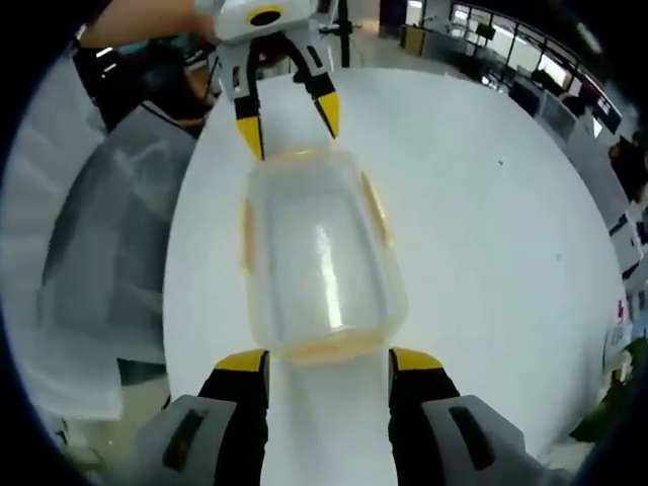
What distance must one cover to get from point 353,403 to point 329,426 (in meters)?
0.04

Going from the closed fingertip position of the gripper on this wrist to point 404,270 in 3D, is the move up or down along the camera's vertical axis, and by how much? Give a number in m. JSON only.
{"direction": "up", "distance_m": 0.032}

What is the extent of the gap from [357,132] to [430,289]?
0.27 m

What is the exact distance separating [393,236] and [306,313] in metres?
0.13

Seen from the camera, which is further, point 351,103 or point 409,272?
point 351,103

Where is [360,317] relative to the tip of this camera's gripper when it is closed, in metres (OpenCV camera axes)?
(0.021, 0.012, 0.074)

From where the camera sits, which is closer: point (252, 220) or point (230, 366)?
point (230, 366)

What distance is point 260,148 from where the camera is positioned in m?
0.19

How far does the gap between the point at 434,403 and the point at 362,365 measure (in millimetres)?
142

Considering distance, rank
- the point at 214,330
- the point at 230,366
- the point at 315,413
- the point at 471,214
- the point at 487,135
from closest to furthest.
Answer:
the point at 230,366, the point at 315,413, the point at 214,330, the point at 471,214, the point at 487,135

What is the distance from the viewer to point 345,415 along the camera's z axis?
159 millimetres

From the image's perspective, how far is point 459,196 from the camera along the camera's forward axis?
10.15 inches

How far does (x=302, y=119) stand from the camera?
34.9 cm

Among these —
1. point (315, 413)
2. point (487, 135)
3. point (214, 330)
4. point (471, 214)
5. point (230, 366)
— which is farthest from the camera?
point (487, 135)

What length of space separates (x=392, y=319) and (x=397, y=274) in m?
0.05

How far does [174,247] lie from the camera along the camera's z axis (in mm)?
248

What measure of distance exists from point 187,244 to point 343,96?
0.43 m

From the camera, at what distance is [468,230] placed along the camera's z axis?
0.771ft

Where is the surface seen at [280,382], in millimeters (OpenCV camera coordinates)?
(-46, 130, 177)

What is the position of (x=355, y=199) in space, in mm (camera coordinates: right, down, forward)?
(35, -61, 260)

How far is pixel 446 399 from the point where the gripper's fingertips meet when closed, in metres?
0.08

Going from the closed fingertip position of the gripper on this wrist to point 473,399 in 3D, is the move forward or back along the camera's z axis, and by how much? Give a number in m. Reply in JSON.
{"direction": "back", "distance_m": 0.081}

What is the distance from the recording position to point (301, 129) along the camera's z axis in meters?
0.33

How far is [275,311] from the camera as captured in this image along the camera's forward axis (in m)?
0.21

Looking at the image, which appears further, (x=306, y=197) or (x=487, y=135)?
(x=487, y=135)

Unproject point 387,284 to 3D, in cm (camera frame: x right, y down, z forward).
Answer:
(6.2, 3.6, 21.4)

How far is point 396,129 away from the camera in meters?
0.33
